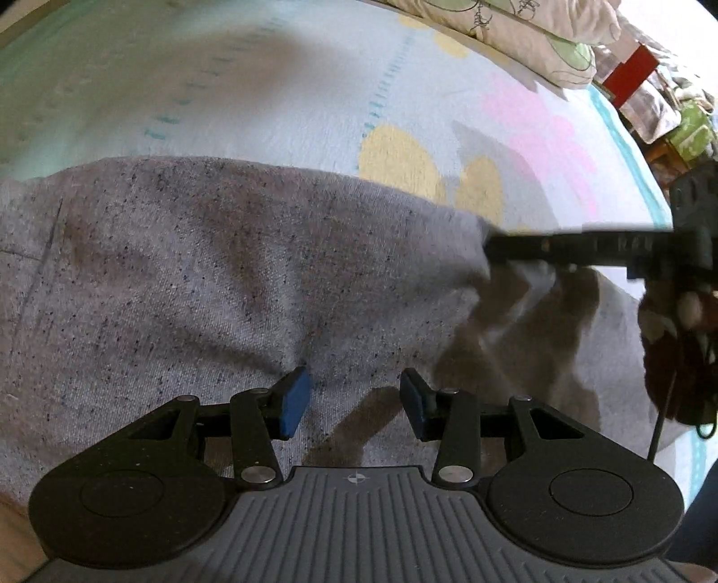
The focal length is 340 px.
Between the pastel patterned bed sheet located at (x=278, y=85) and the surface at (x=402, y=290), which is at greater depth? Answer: That would be the pastel patterned bed sheet located at (x=278, y=85).
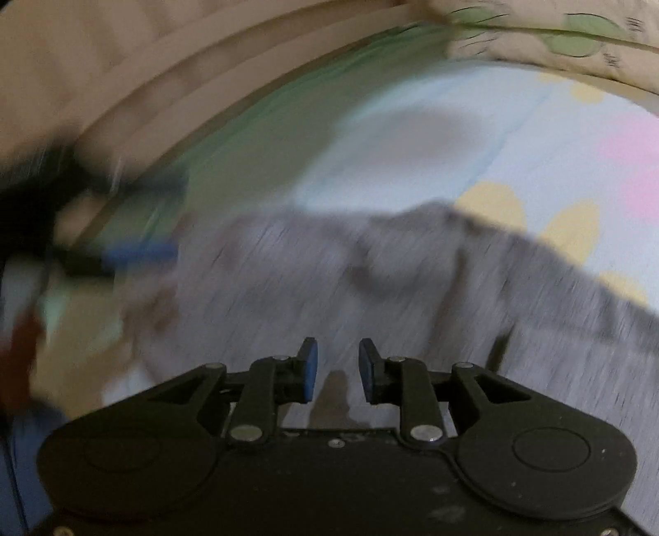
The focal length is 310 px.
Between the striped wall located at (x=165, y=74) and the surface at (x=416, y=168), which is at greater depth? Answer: That would be the striped wall located at (x=165, y=74).
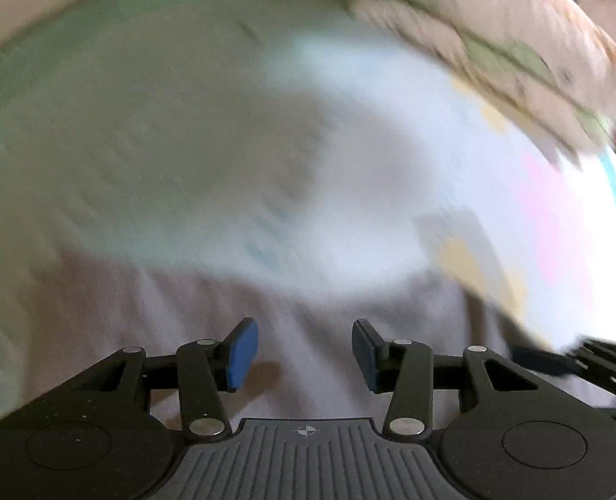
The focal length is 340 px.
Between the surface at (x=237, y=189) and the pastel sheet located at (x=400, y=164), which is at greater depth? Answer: That would be the pastel sheet located at (x=400, y=164).
